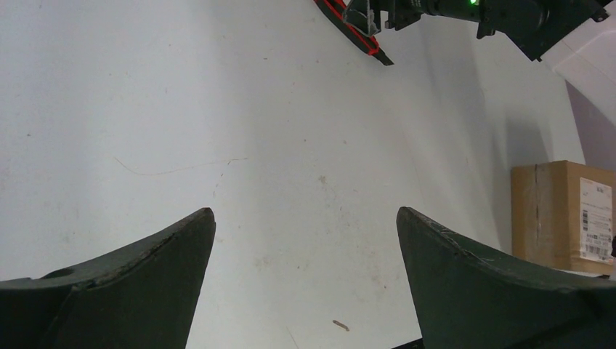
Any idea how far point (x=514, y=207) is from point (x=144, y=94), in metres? Approx. 0.64 m.
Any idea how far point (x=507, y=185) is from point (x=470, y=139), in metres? Approx. 0.12 m.
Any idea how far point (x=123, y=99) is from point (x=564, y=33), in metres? Approx. 0.50 m.
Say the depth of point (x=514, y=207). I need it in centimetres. Approx. 58 cm.
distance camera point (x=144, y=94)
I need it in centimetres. Approx. 41 cm.
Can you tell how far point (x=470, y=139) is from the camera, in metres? Approx. 0.57 m.
